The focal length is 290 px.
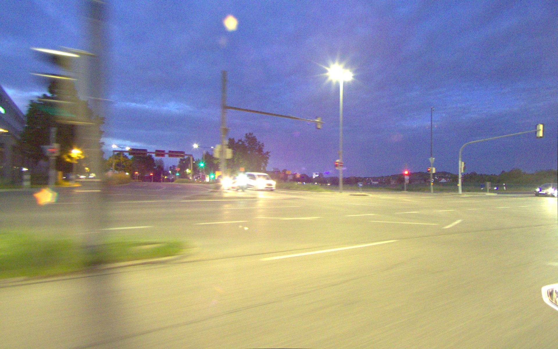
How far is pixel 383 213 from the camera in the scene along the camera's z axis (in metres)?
12.4

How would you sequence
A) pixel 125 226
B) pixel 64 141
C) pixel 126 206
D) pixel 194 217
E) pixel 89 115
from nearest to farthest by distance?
pixel 89 115 < pixel 125 226 < pixel 194 217 < pixel 126 206 < pixel 64 141

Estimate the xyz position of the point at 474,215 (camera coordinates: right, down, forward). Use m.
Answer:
(8.40, 1.64, 12.41)

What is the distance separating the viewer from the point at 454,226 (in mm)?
9340

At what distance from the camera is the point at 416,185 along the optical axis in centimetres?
4964

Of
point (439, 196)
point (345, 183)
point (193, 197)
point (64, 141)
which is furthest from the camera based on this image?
point (345, 183)

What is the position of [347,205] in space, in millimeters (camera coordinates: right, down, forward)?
(3504, 1490, 15214)

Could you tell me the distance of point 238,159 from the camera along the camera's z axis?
6598 centimetres

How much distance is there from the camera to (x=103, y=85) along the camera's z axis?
4951 mm

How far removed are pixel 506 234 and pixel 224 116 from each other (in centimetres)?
1573

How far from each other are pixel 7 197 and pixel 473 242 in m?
19.3

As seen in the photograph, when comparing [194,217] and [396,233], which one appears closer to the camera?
[396,233]

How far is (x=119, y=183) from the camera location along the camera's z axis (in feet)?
91.5

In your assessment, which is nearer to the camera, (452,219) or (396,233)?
(396,233)

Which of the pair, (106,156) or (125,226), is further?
(125,226)

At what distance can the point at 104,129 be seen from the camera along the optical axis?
5.00m

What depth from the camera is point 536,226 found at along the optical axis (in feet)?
31.8

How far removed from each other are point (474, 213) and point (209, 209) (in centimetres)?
1223

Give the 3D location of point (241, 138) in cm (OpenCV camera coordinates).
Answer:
(-904, -821, 6497)

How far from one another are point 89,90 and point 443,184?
5016 cm

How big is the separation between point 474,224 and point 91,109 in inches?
450

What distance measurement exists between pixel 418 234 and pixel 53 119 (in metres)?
41.7

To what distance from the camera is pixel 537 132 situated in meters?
26.9
